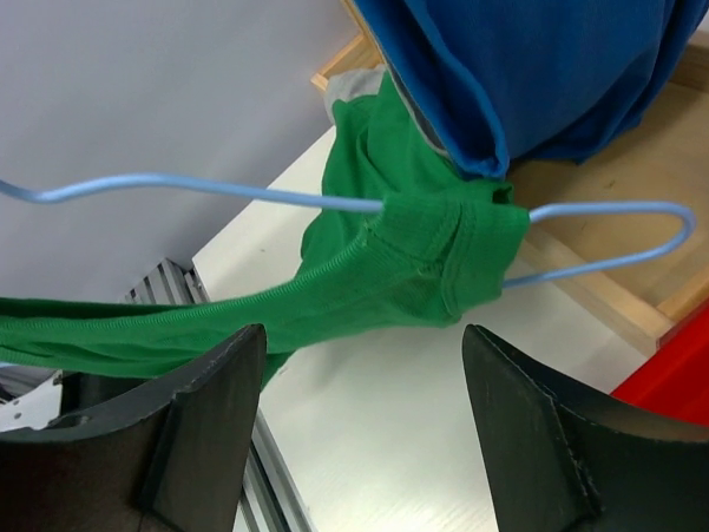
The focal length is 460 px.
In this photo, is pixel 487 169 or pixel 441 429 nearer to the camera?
pixel 487 169

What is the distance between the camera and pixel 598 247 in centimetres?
38.2

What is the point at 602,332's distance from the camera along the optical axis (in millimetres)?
353

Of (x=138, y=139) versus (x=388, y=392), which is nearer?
(x=388, y=392)

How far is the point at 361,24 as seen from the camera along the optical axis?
0.638 meters

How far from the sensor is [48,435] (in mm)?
64

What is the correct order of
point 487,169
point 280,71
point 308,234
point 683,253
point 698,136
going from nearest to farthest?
1. point 487,169
2. point 683,253
3. point 698,136
4. point 308,234
5. point 280,71

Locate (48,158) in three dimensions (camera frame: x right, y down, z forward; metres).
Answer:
(-0.376, -0.132, 0.578)

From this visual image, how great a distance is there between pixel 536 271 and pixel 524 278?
0.015 metres

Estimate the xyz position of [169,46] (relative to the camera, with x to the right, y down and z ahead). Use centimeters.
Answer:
(-22.6, -26.8, 57.3)

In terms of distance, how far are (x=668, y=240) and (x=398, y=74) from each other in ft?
0.910

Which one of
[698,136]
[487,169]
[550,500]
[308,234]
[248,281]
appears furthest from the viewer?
[248,281]

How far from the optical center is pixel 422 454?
0.374 m

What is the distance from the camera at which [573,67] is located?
0.909 feet

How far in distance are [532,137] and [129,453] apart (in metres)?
0.353

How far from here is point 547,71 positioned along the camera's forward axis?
274mm

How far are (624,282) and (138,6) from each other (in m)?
0.583

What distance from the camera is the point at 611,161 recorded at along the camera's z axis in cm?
41.7

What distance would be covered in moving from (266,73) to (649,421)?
2.191 feet

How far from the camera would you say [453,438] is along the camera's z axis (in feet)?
1.210

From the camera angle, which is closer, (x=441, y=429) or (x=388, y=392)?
(x=441, y=429)

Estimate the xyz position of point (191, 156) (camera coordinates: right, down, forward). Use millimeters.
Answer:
(-230, -155, 662)

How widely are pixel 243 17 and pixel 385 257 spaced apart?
552 millimetres
